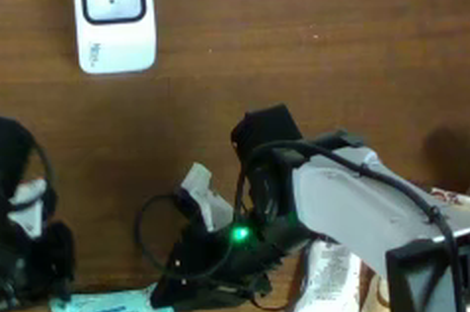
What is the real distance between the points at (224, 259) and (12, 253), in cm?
19.8
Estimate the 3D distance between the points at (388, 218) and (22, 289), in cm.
35.2
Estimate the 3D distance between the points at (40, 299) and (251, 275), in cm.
19.8
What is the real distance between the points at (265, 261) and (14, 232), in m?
0.230
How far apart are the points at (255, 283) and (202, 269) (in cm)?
7.6
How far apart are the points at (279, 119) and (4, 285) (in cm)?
28.8
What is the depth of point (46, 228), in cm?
84.0
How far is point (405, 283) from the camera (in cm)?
52.6
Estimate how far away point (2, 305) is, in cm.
83.4
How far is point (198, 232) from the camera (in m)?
0.848
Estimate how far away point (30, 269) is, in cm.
80.7
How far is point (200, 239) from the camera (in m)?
0.843
